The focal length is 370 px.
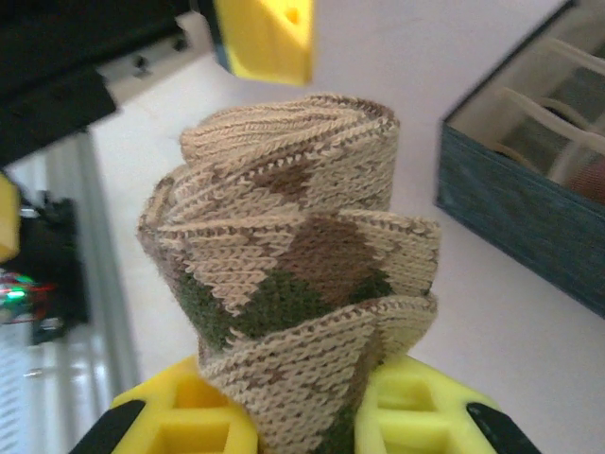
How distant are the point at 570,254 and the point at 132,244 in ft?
1.395

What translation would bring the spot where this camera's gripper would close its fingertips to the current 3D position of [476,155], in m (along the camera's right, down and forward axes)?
(0.117, -0.081, 0.154)

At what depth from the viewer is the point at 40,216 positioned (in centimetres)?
47.0

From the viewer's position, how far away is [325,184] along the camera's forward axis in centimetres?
6.5

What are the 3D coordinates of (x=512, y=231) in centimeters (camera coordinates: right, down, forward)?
(15.8, 0.3, 27.4)

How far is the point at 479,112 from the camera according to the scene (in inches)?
10.62

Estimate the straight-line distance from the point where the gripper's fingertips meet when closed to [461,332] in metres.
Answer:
0.230

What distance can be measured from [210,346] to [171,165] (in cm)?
47.0

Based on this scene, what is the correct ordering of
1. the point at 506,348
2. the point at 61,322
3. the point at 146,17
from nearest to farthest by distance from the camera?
1. the point at 146,17
2. the point at 506,348
3. the point at 61,322

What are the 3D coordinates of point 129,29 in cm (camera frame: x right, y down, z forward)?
(-7.0, -8.0, 15.0)

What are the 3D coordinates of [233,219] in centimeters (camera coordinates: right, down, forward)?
(-1.1, -0.1, 6.1)

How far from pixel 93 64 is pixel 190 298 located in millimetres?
135

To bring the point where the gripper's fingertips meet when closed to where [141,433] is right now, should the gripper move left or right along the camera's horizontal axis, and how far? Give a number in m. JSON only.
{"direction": "left", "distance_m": 0.025}

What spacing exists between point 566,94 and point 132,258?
44.8 cm

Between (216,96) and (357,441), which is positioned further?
(216,96)

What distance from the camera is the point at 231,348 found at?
6.1 centimetres

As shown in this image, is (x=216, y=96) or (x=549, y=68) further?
(x=216, y=96)

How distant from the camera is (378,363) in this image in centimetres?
7.1

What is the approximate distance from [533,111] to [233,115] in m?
0.275

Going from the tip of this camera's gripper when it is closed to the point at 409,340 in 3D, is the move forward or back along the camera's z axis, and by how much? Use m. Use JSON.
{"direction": "back", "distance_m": 0.022}

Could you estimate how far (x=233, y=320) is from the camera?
61 millimetres

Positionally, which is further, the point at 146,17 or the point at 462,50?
the point at 462,50

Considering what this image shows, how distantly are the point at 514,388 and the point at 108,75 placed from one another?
0.307m

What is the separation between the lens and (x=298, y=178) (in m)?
0.064

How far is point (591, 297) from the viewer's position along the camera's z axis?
0.254 metres

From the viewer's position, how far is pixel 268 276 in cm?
6.0

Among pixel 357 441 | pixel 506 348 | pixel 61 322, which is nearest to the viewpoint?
pixel 357 441
